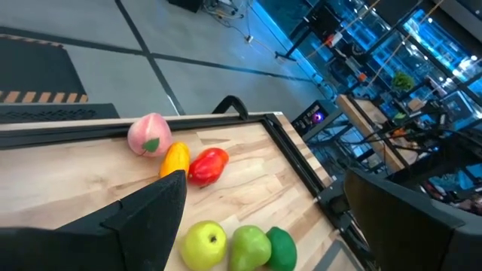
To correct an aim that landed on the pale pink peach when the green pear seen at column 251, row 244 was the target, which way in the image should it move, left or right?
right
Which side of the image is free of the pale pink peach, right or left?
right
